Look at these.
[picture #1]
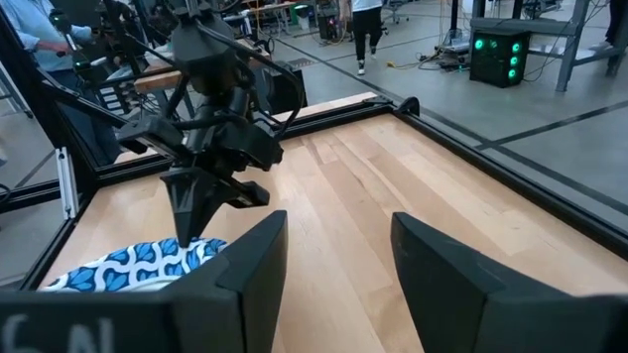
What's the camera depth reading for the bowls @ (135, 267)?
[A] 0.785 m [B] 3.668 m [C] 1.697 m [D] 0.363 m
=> D
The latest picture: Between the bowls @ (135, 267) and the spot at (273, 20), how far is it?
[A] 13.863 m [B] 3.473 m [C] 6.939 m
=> C
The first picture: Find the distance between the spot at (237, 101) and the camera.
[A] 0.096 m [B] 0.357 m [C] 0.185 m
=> B
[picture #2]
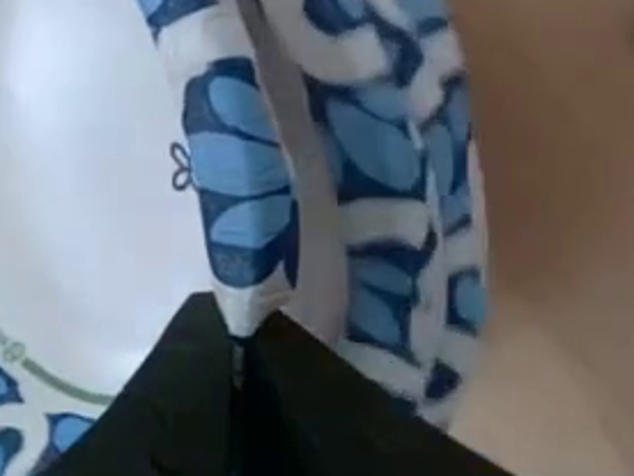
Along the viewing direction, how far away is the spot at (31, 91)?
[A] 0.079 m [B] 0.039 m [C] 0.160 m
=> C
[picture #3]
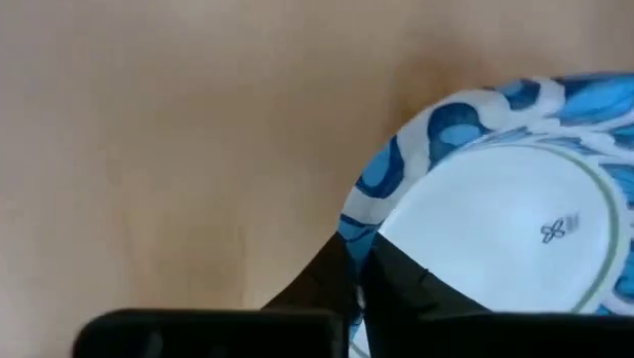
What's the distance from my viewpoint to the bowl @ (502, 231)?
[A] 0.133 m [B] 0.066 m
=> A
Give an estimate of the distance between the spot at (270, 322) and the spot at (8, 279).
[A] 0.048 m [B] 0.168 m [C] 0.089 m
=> B
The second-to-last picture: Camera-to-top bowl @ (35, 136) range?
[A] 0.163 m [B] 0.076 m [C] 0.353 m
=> A
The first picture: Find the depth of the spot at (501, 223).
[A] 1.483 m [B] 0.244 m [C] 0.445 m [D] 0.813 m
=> C
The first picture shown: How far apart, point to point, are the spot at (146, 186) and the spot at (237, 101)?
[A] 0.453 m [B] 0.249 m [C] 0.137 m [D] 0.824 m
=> A
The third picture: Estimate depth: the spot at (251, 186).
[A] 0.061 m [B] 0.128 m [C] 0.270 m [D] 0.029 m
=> B
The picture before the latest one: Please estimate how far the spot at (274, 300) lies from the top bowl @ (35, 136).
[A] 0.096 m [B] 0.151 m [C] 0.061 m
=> A
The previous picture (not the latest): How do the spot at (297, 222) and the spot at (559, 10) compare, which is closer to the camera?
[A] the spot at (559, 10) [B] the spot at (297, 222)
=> B
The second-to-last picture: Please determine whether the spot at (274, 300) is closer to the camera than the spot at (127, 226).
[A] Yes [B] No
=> A
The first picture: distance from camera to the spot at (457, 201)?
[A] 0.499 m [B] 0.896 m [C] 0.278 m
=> A
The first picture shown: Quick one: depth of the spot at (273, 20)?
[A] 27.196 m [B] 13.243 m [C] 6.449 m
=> C
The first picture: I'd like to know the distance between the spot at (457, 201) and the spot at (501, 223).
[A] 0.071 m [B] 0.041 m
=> A
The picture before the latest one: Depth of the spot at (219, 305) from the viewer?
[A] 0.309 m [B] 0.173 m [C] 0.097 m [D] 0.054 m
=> C
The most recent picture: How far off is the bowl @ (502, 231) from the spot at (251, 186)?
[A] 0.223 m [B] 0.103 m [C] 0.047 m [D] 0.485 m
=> B
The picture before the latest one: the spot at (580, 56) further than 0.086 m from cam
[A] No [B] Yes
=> B
